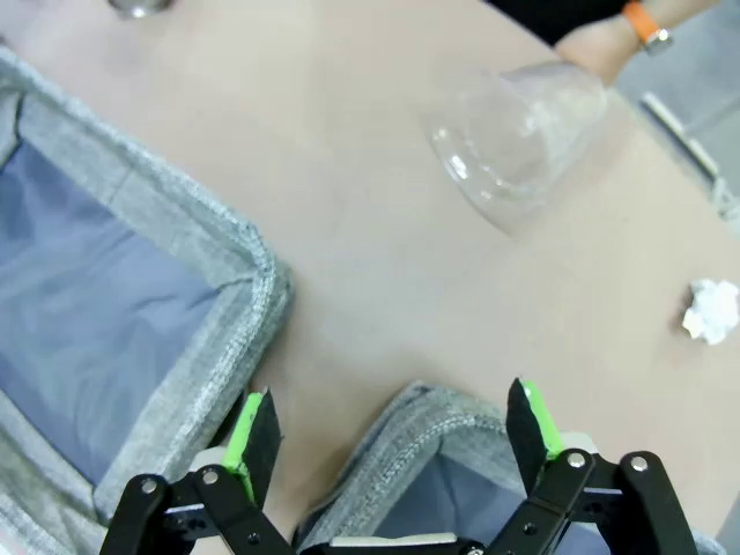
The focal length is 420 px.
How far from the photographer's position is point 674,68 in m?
1.249

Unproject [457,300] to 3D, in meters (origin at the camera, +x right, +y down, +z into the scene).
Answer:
(0.055, 0.007, 0.258)

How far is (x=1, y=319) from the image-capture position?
0.215 metres

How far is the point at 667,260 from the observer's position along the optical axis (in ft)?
0.925

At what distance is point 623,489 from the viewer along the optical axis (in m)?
0.081

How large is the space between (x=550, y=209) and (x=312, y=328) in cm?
18.0

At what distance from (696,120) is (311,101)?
195.9cm

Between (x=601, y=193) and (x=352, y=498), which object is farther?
(x=601, y=193)

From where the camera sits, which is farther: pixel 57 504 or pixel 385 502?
pixel 57 504

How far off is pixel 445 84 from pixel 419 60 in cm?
2.7

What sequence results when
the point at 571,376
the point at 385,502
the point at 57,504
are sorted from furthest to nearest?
1. the point at 571,376
2. the point at 57,504
3. the point at 385,502

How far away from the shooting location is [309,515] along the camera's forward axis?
22.6 cm

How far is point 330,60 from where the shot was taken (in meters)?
0.269

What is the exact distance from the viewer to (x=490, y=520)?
0.769 ft

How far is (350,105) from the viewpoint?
266 mm

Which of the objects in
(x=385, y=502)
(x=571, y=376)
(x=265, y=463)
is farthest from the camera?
(x=571, y=376)

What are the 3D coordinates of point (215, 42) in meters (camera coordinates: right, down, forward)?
(-0.112, -0.182, 0.262)

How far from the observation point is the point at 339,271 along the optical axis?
251 mm

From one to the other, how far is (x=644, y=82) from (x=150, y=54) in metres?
1.904

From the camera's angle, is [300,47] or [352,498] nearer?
[352,498]

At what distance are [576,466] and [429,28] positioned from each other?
31.2cm

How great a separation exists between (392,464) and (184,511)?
0.310 feet

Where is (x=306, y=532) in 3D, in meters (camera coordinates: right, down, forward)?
(-0.036, 0.144, 0.220)
